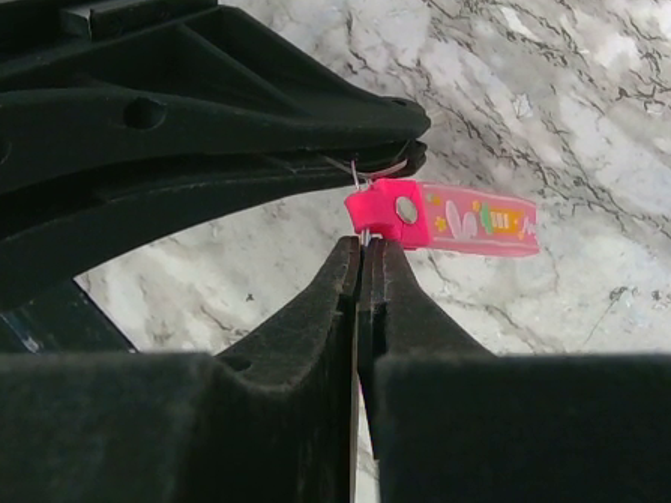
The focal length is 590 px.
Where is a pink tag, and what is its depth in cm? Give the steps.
Pixel: (413, 213)
Opposite edges: (441, 248), (446, 185)
Size in pixels = √((446 − 441)² + (248 − 185)²) = 63 px
Actual size ≈ 1.8 cm
Depth = focal length × actual size / size in pixels = 590 × 1.8 / 63 = 16.9 cm
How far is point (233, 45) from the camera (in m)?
0.189
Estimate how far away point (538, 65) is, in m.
0.263
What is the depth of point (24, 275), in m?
0.138
